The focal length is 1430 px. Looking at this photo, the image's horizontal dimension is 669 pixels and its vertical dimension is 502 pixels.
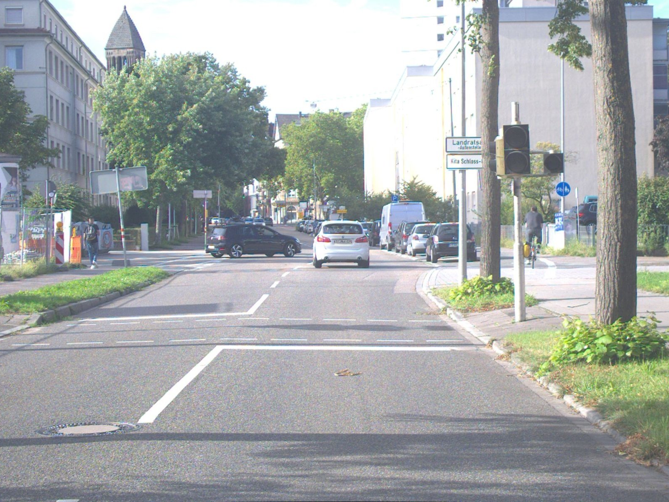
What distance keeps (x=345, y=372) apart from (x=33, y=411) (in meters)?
4.28

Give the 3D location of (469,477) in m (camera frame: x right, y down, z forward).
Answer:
(0.85, 1.42, 9.06)

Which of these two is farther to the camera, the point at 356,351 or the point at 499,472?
the point at 356,351

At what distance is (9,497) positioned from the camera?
8.26 metres

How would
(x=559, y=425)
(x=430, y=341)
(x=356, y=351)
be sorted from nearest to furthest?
(x=559, y=425) → (x=356, y=351) → (x=430, y=341)

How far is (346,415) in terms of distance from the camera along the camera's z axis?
12.0 metres

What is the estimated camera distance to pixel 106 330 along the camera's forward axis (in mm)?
23208

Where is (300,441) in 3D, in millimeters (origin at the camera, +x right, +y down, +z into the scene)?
(-247, 1378, 10416)

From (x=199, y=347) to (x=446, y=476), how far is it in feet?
33.4

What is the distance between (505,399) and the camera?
13.3 metres

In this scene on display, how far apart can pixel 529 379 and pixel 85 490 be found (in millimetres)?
7362

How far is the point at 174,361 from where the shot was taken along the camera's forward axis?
17082 mm

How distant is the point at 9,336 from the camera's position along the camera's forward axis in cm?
2176

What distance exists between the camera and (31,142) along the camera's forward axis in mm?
56021

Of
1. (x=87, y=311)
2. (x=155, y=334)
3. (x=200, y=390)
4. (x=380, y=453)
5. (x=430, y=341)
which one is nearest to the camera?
(x=380, y=453)

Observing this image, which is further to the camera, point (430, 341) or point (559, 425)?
point (430, 341)

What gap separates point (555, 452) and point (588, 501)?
1889mm

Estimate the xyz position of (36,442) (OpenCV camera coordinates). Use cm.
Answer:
(-218, 139, 1052)

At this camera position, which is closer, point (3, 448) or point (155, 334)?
point (3, 448)

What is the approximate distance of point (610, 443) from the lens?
10575 mm

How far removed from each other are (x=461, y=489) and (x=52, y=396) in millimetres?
6140

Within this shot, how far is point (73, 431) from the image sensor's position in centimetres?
1103

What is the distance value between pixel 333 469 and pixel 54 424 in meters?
3.29
